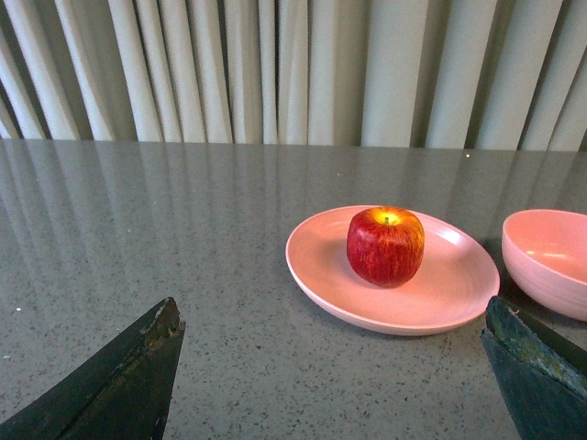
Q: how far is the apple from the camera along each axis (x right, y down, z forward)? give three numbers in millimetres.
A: 77, 7, 304
